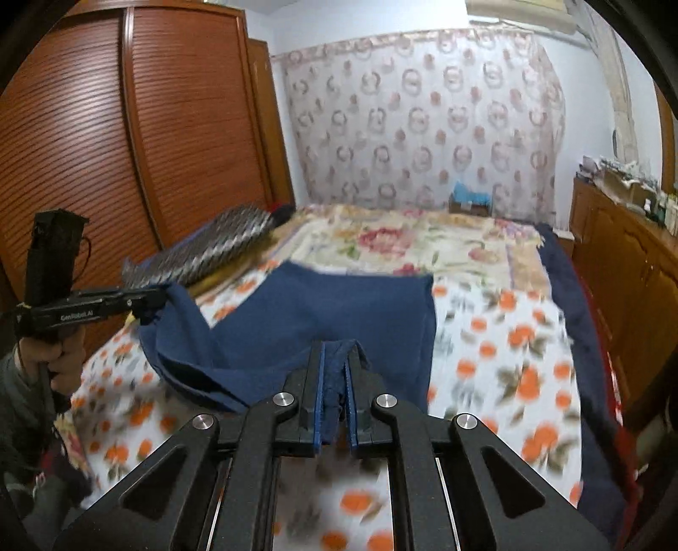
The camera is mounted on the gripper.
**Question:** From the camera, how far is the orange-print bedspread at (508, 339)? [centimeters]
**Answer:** 24.2 centimeters.

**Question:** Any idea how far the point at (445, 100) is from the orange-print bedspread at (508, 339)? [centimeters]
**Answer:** Looks like 188.2 centimeters.

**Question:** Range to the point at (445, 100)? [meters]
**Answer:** About 1.401 meters.

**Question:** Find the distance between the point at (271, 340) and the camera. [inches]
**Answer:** The depth is 11.3 inches.

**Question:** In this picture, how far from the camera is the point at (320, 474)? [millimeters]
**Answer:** Approximately 164 millimeters.

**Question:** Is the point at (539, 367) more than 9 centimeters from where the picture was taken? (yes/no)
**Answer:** Yes

